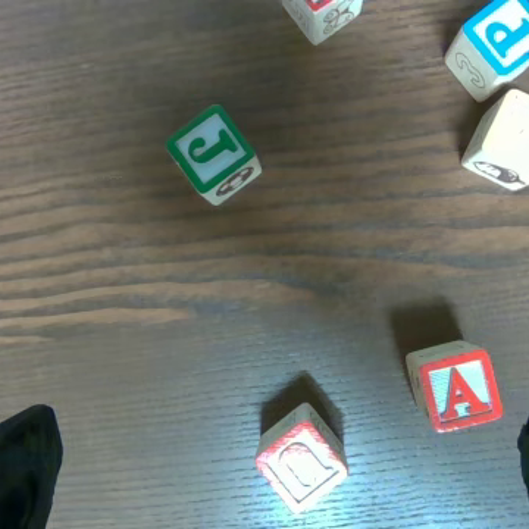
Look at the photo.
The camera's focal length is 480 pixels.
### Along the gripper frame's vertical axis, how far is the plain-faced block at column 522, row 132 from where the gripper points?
It's 0.034 metres up in the gripper's frame.

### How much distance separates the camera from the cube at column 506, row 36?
Estimated at 0.202 metres.

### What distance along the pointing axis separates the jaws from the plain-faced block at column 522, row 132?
That'd be 0.134 metres.

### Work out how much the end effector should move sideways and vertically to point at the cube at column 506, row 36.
Approximately 0.095 metres right and 0.071 metres up.

